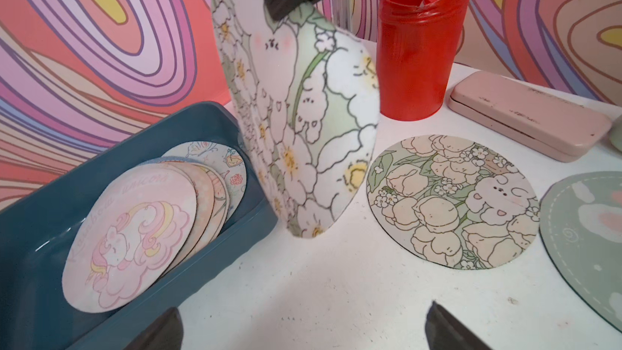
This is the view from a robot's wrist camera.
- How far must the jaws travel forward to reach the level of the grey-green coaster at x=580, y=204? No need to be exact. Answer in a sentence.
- To be level with the grey-green coaster at x=580, y=204, the gripper must still advance 16cm.
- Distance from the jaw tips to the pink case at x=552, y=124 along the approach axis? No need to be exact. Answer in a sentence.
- Along the tool axis, the pink case at x=552, y=124 sits beyond the tool tip by 23cm.
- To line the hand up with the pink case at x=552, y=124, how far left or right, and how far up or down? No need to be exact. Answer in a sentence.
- Lining the jaws up with the pink case at x=552, y=124 requires a translation of 29cm to the right and 1cm up.
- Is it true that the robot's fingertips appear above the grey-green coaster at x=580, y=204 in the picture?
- No.
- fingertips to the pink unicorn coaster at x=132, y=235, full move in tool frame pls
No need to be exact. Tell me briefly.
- Shift 21cm to the left, 11cm down and 18cm forward.
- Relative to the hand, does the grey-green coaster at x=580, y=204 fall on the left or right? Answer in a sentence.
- To center on the grey-green coaster at x=580, y=204, the arm must translate right.
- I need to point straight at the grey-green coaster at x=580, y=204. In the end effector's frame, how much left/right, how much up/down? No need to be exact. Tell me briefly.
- Shift 29cm to the right and 5cm down.
